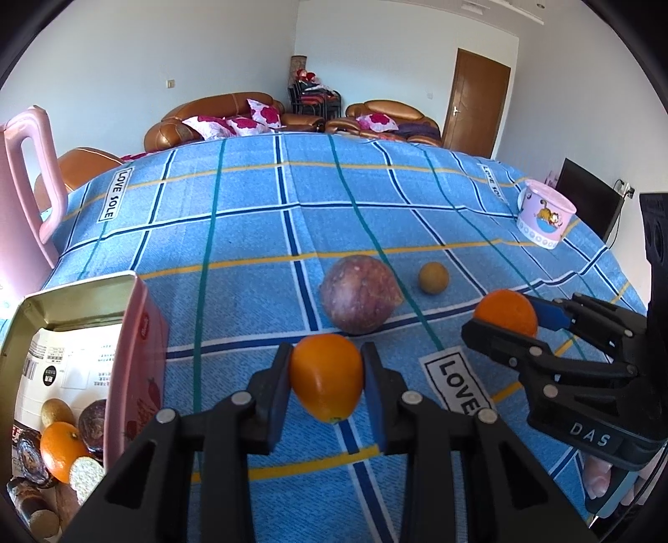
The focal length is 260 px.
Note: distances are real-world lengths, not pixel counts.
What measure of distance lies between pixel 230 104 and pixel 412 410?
3096 millimetres

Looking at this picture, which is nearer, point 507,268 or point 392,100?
point 507,268

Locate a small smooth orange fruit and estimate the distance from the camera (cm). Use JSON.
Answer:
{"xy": [326, 378], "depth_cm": 9.7}

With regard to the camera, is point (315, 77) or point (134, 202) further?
point (315, 77)

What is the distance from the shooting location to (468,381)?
0.14m

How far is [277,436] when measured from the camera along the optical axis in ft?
0.24

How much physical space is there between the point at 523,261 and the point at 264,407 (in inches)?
12.78

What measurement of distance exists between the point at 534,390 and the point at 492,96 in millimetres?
4592

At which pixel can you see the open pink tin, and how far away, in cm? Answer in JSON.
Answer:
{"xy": [137, 341], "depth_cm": 10.5}

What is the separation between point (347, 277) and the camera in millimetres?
143

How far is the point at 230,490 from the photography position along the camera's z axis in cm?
4.1

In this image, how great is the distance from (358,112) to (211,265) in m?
3.77

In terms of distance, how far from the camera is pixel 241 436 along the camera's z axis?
6.3 centimetres

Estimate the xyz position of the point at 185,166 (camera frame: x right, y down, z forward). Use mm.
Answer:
(-187, -159, 275)

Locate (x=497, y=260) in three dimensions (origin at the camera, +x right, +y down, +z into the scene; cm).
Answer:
(19.4, -2.9, 24.2)

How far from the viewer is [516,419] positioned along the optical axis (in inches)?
4.62

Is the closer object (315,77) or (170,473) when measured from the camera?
(170,473)

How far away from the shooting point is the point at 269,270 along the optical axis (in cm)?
20.1

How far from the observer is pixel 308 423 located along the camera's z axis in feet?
0.39
